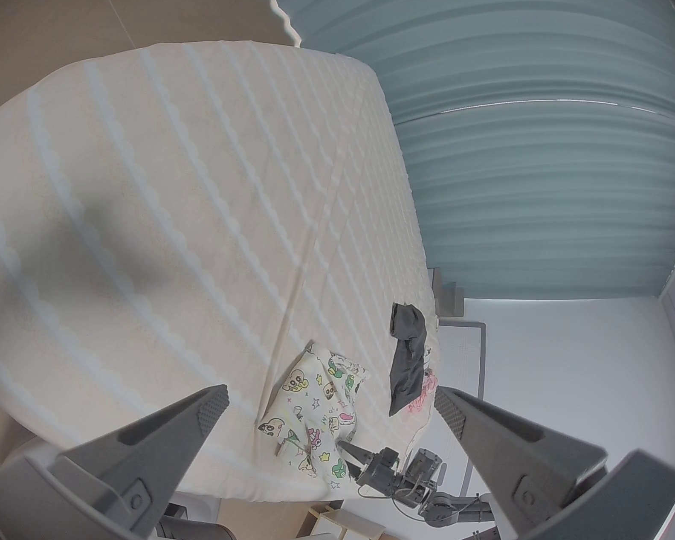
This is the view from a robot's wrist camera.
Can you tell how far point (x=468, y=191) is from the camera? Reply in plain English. Relative to the camera, point (x=468, y=191) sits at a depth of 133.8 cm.
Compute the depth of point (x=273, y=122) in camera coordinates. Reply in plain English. By my estimate, point (x=273, y=122) is 35.1 cm from the camera.
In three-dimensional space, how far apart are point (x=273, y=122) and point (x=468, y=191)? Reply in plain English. The distance of point (x=273, y=122) from point (x=468, y=191) is about 143.3 cm.
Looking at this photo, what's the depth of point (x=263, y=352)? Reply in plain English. The photo places point (x=263, y=352) at a depth of 31.3 cm.
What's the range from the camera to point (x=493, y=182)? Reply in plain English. Point (x=493, y=182) appears at a camera distance of 122.2 cm.
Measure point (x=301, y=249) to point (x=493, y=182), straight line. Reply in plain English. Point (x=493, y=182) lies at a distance from point (x=301, y=249) of about 146.3 cm.
